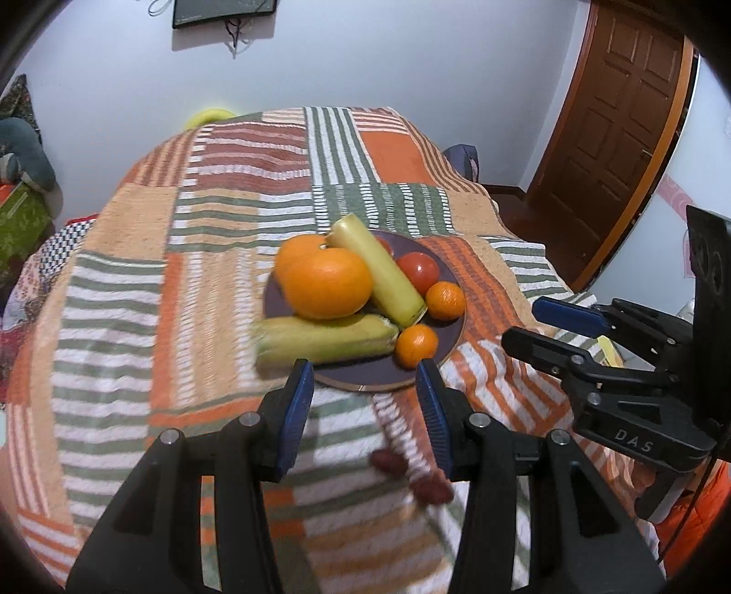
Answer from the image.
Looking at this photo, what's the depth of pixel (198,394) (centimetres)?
19 cm
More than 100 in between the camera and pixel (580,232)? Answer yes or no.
no
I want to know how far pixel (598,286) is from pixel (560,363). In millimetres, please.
1327 mm
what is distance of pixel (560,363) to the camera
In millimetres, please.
113 mm
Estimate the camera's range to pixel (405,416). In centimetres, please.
20 cm
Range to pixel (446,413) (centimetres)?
8 cm
